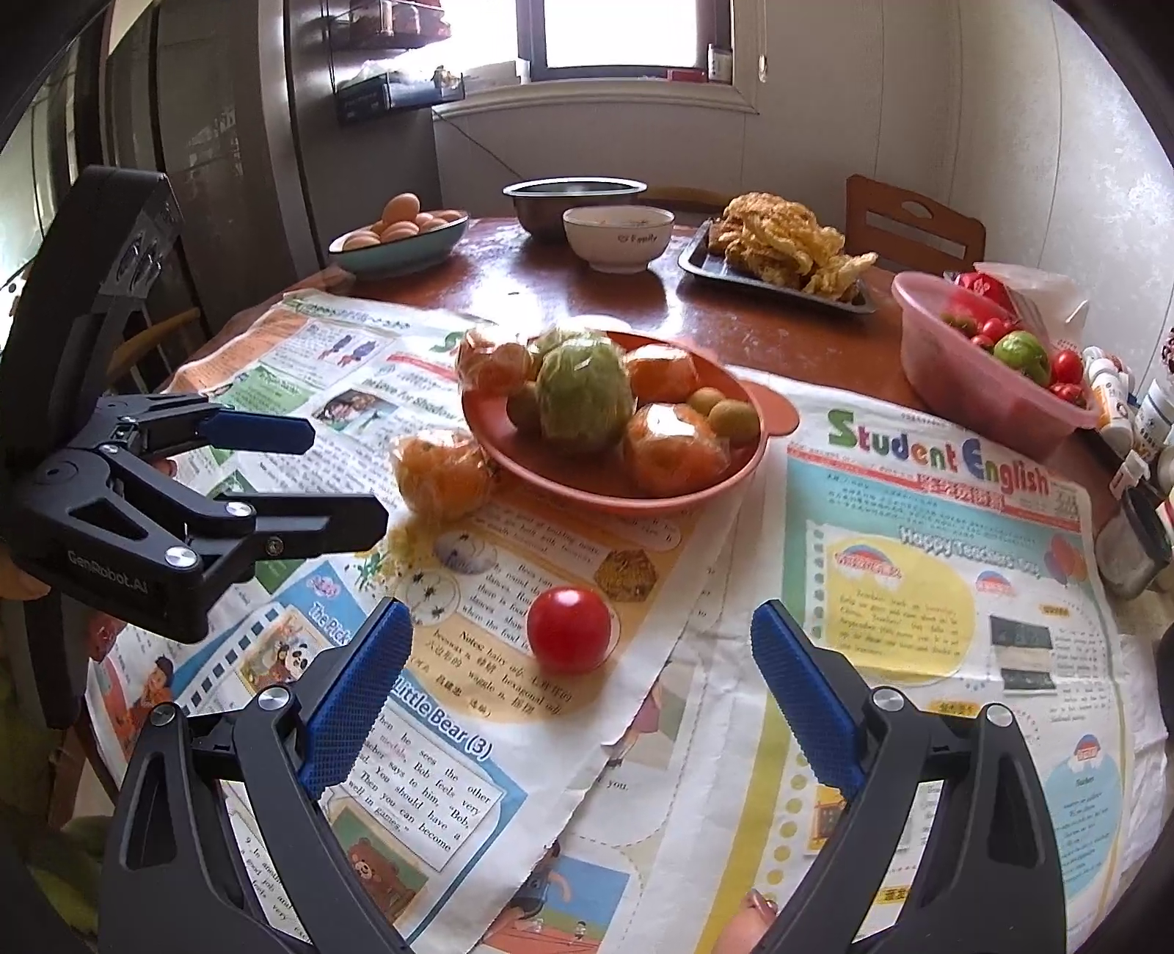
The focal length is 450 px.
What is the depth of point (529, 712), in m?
0.136
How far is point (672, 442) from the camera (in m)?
0.179
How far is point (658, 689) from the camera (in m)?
0.141
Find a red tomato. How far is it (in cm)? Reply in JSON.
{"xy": [569, 630], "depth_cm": 13.6}
